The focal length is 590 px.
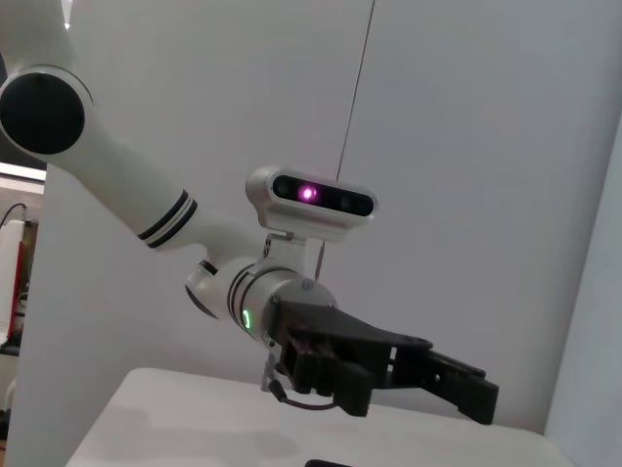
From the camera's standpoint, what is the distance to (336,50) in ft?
2.511

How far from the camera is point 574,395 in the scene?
0.789m

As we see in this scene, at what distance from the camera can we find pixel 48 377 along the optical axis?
2.711 feet

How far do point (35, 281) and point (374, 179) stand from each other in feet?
1.555

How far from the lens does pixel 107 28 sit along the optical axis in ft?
2.442

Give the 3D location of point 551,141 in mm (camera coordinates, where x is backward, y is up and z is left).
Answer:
(-810, 125, -327)

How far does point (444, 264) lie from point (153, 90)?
454mm

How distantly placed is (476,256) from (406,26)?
32.3 centimetres

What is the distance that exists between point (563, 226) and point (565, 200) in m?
0.037

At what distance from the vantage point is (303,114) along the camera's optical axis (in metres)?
0.778

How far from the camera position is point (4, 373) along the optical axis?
2.053 m

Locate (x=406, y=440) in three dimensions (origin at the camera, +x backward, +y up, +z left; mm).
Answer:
(-736, -256, -118)

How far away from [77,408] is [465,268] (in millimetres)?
574

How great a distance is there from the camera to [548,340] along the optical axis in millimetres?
852

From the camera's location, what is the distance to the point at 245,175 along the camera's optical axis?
0.789 meters

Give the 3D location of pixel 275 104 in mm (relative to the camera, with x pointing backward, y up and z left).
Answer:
(-773, 168, 46)

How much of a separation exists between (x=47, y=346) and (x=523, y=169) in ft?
2.274

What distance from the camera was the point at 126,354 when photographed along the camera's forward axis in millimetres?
822
